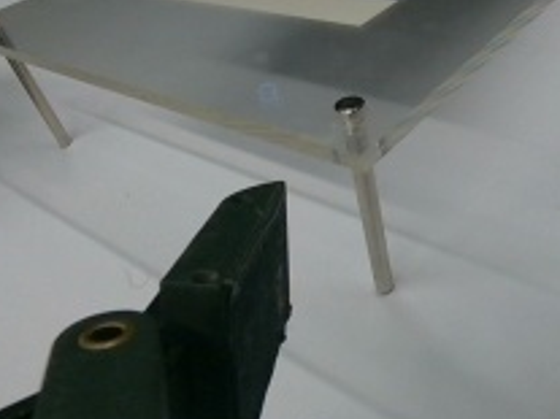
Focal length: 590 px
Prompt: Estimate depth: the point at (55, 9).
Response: 287 millimeters.

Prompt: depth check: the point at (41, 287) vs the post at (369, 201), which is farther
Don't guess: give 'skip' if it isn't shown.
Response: The point at (41, 287).

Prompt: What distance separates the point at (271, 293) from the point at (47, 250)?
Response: 209 millimeters.

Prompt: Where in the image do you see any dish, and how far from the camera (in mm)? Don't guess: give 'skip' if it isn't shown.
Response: skip

